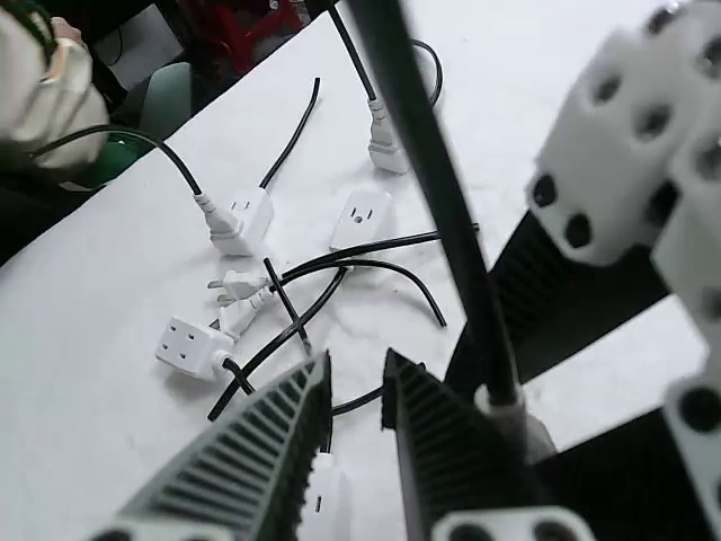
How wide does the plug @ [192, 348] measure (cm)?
2.6 cm
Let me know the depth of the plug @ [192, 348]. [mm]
274 mm
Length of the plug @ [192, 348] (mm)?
37 mm
